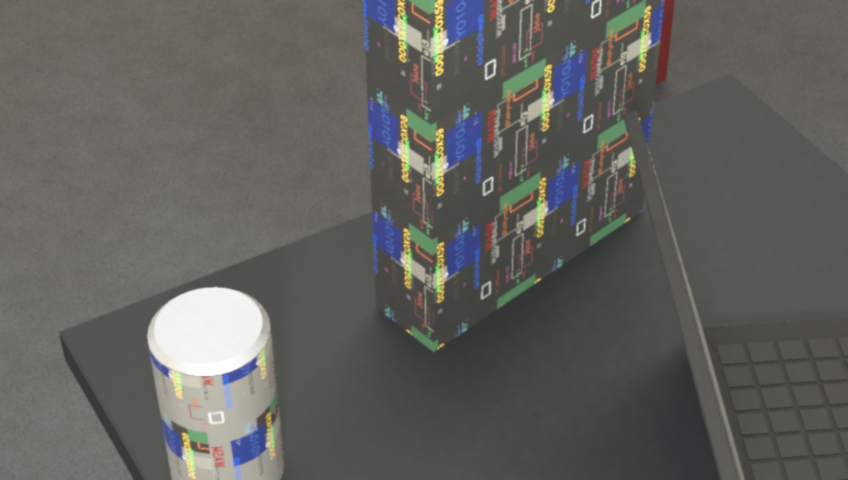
camera to the can at column 217, row 387 longer than camera to the point at column 373, row 341? Reply YES or NO.
NO.
Nearer to camera: the point at column 358, row 199, or the point at column 414, row 211?
The point at column 414, row 211.
Of the two, the point at column 165, row 239 and the point at column 610, row 68, which one is farther back?
The point at column 165, row 239.
Please tell me the depth of the point at column 603, row 188 as seen from the camera. (Unit: m) A rough figure will do.
1.11 meters.
Estimate depth: the point at column 531, row 151. (Unit: m) A rough figure will do.
1.02 meters.
